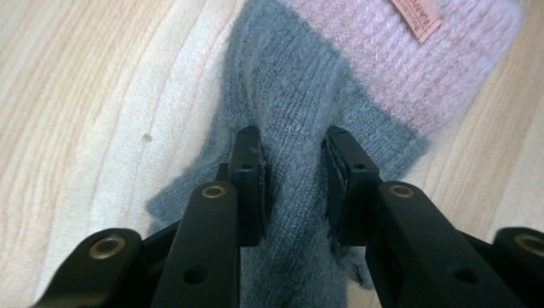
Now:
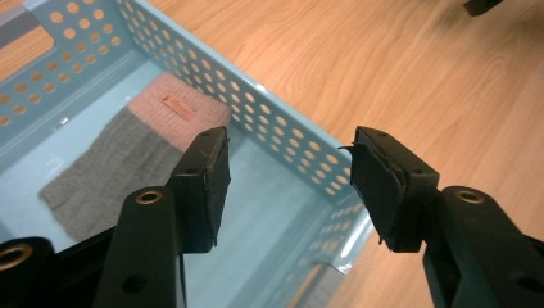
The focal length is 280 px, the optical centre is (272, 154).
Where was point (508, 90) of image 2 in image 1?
[513, 95]
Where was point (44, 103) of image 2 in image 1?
out of view
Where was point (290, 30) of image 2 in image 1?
out of view
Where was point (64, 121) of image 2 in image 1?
out of view
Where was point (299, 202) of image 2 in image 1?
out of view
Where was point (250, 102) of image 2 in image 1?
out of view
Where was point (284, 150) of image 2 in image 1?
out of view
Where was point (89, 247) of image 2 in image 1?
on the gripper
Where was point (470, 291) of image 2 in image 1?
on the gripper
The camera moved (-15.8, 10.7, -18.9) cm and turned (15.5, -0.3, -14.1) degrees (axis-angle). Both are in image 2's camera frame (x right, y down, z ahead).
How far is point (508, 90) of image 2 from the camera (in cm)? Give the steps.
In image 1: (513, 95)
Lens distortion: small
With the camera's turn undone = (513, 95) rotated by (-15.5, 0.3, 14.1) degrees = (515, 232)
Parallax in y = 232 - 90 = 142 px
Pixels from centre = 232 - 154 = 78 px
Depth = (focal length × move down - pixels from centre × move ahead) / parallax = (280 × 10.7 - 78 × (-18.9)) / 142 = (2996 - (-1474.2)) / 142 = 4470.2 / 142 = 31.5 cm
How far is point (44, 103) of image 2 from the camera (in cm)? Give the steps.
In image 1: out of view, so can't triangulate
Estimated depth ≈ 26.1 cm
